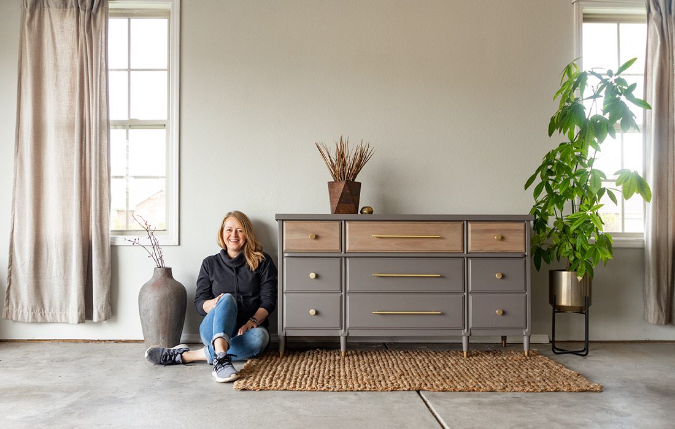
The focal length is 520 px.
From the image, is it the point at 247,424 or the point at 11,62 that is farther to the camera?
the point at 11,62

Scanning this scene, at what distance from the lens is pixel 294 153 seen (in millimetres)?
3650

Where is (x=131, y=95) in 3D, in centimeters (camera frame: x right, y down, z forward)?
(-147, -85, 373)

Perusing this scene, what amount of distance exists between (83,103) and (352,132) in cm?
185

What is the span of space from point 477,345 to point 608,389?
40.3 inches

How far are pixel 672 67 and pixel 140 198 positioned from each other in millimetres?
3882

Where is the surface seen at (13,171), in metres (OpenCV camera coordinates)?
(-2.22, -0.29, 3.59)

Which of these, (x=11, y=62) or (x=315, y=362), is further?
(x=11, y=62)

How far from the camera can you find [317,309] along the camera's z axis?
10.3 ft

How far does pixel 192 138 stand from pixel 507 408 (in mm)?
2618

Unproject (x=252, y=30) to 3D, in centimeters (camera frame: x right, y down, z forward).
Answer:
(-60, -129, 366)

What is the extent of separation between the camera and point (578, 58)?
3.56 meters

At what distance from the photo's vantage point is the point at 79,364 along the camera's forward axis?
9.82 feet

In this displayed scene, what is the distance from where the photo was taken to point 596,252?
3.14 meters

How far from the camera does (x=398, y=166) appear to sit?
3.67 metres

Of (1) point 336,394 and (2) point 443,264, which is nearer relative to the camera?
(1) point 336,394

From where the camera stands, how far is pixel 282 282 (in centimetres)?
314

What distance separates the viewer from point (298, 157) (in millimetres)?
3650

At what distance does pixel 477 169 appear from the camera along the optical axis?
12.1ft

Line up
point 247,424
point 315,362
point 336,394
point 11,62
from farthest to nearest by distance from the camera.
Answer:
point 11,62, point 315,362, point 336,394, point 247,424

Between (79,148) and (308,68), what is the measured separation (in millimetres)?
1644

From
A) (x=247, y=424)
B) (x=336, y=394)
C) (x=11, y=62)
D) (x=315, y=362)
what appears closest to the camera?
(x=247, y=424)

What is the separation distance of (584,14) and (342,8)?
5.84 feet
